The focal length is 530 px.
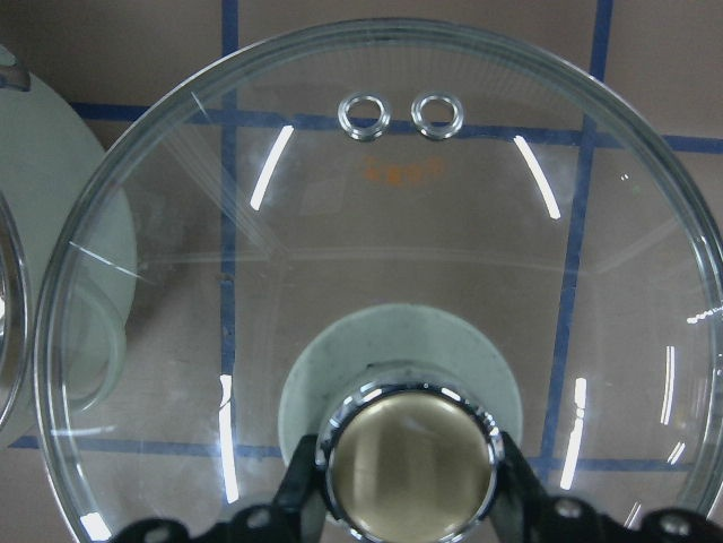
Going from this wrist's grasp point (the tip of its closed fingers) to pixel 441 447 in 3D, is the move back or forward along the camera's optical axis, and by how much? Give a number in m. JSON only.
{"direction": "back", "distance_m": 0.033}

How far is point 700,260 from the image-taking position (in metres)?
0.184

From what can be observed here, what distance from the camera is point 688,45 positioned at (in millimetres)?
334

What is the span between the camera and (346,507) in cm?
12.9

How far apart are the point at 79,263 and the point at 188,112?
6.4 centimetres

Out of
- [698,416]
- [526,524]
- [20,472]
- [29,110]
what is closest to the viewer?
[526,524]

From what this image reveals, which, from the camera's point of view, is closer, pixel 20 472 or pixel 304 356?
pixel 304 356

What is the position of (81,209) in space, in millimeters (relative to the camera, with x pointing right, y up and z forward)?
(-95, 21, 177)

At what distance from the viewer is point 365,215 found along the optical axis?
13.95 inches

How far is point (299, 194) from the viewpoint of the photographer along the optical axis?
350 millimetres

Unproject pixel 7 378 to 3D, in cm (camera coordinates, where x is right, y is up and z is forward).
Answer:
(-16.2, -4.9, 23.8)

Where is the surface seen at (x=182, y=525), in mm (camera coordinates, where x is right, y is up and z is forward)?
(-37, -51, 106)

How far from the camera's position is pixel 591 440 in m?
0.393

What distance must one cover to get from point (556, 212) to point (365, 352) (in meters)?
0.246

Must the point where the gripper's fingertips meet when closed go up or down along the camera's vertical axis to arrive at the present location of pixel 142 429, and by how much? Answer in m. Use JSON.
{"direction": "down", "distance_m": 0.046}

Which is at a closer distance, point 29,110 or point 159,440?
point 29,110

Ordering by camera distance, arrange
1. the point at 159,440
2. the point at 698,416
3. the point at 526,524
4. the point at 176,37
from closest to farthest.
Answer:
the point at 526,524 < the point at 698,416 < the point at 176,37 < the point at 159,440

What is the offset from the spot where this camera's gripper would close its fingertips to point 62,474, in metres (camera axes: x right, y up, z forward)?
(-0.114, -0.011, 0.017)

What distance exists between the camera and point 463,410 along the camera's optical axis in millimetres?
129

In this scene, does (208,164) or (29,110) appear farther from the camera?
(208,164)

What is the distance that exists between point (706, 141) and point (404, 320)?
1.011 feet

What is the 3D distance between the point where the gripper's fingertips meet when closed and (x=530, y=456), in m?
0.274

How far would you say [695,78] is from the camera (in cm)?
33.9

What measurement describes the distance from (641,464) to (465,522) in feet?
1.090

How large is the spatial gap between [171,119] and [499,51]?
113 millimetres

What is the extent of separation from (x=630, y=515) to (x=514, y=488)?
1.163 ft

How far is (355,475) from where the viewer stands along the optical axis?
0.128m
